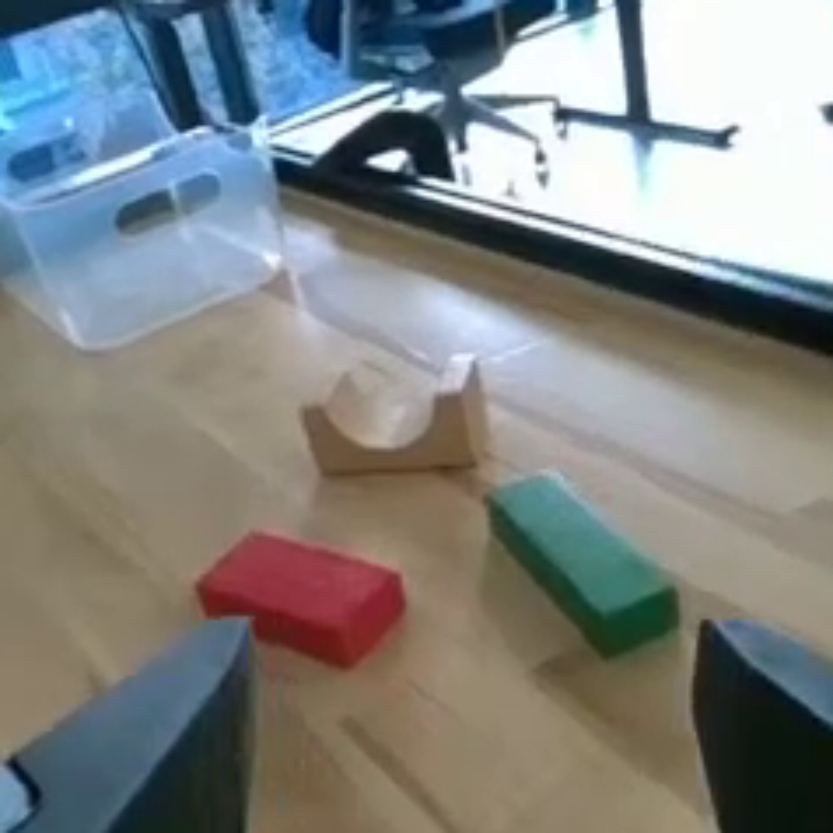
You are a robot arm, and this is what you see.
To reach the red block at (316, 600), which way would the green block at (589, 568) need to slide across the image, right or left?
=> Left
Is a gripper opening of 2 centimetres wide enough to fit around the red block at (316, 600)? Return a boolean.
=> False
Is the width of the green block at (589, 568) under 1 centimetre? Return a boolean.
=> False
